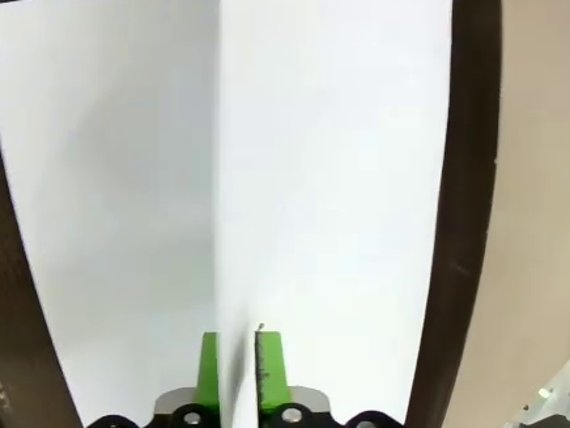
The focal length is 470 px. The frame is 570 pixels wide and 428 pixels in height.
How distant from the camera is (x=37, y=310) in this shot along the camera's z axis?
15.3 centimetres

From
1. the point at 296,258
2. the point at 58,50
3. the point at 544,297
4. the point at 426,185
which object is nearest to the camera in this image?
the point at 58,50

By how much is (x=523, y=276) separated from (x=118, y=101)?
0.377 m

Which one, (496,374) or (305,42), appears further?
(496,374)

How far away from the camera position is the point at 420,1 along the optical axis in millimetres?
213

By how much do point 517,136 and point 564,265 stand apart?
230 millimetres

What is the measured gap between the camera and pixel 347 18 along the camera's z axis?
7.18 inches

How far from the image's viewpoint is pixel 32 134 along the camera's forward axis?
0.135 m

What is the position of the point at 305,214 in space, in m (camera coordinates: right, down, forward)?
(0.008, 0.000, 0.194)

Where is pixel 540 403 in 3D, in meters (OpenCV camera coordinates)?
(0.540, 0.385, 0.830)

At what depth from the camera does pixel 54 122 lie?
13.8cm

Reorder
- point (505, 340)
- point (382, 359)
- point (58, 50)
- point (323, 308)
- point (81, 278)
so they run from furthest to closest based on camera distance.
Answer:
point (505, 340), point (382, 359), point (323, 308), point (81, 278), point (58, 50)

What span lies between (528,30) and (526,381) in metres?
0.420

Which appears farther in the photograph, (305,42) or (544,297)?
(544,297)

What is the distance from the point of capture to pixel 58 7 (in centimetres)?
12.7

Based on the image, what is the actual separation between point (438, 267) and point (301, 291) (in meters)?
0.117

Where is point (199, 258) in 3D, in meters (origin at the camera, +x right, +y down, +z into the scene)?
(-0.034, 0.018, 0.185)

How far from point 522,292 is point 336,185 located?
296mm

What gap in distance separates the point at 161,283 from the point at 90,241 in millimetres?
34

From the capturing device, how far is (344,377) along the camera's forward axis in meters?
0.253

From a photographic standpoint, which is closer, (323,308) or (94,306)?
(94,306)

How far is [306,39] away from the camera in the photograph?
0.555 feet

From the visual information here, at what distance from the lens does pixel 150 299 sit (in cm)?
17.8
